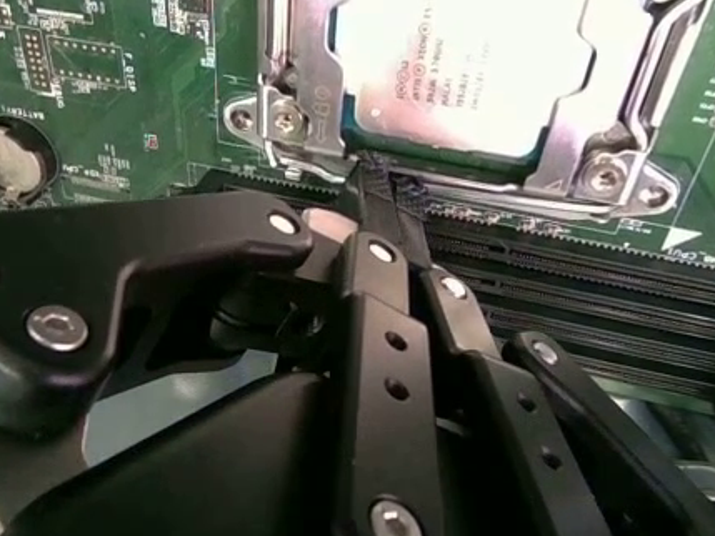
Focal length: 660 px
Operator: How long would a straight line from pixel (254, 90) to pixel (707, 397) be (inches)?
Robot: 5 in
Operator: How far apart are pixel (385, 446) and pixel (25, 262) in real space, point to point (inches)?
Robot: 2 in
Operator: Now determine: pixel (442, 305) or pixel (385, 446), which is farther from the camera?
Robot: pixel (442, 305)
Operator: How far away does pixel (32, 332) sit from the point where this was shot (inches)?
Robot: 3 in
